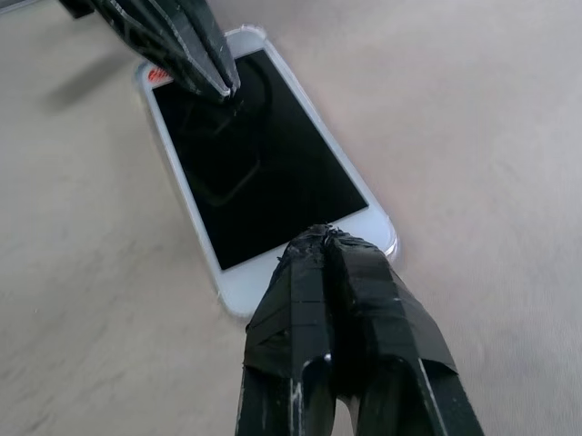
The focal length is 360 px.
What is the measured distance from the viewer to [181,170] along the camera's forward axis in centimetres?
12.8

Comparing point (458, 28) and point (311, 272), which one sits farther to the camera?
point (458, 28)

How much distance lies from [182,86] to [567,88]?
146 mm

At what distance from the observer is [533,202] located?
119 millimetres

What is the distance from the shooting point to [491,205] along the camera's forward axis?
0.394 feet

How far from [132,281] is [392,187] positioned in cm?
9.3

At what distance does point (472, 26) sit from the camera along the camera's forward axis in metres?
0.151

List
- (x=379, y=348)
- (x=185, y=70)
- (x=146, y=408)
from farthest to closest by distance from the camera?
(x=185, y=70) > (x=146, y=408) > (x=379, y=348)

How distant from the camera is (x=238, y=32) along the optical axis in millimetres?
155

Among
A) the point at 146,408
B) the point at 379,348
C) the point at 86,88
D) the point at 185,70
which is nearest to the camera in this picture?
the point at 379,348

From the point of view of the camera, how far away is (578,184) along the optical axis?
0.120 m

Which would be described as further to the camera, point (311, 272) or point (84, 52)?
point (84, 52)

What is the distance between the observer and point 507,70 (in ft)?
0.463

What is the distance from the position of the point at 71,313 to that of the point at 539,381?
0.139 metres

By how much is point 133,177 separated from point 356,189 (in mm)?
80

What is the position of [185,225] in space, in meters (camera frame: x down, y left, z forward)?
(0.003, 0.035, 0.123)

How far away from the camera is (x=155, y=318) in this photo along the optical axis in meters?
0.110

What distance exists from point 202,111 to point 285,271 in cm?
8.7

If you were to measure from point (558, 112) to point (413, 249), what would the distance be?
0.259 feet

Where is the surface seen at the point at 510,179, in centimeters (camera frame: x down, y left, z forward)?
(-1.3, -7.8, 12.3)

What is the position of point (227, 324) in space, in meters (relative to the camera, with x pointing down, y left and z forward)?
(0.032, 0.018, 0.108)

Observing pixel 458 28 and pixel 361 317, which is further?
pixel 458 28

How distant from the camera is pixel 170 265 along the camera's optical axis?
0.384 ft
